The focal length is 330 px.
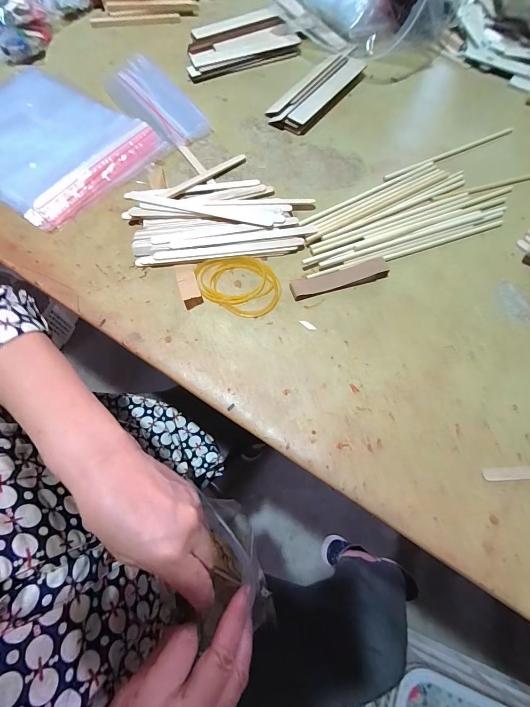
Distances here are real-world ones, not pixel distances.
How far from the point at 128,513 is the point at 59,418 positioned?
3.49 inches

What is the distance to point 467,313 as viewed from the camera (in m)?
0.331

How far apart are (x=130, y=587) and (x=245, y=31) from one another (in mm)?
729

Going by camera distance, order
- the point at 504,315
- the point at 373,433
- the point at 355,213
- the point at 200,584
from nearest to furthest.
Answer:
the point at 200,584 → the point at 373,433 → the point at 504,315 → the point at 355,213

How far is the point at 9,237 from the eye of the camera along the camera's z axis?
362 mm

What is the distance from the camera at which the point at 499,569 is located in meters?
0.240

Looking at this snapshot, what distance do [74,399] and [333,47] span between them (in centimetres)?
60.4

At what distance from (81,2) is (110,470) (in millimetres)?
743

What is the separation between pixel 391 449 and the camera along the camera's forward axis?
275 mm

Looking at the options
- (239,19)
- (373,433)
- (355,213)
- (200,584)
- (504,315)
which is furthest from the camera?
(239,19)

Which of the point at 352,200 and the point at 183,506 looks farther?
the point at 352,200

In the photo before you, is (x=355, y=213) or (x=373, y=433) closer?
(x=373, y=433)

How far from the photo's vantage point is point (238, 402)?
0.290 meters

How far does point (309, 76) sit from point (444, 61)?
21.3 centimetres

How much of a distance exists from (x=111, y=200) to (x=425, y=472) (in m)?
0.430

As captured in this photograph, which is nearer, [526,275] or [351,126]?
[526,275]

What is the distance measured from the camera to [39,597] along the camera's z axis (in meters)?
0.215

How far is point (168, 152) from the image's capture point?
41.5 centimetres

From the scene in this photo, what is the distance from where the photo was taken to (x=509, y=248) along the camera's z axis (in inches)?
14.25

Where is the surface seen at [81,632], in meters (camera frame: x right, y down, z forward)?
(-0.128, 0.195, 0.230)

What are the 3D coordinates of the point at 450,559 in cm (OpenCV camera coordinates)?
(13.7, 15.2, 24.4)

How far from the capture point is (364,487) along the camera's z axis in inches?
10.35

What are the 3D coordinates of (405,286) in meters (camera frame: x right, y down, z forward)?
(0.145, -0.069, 0.341)
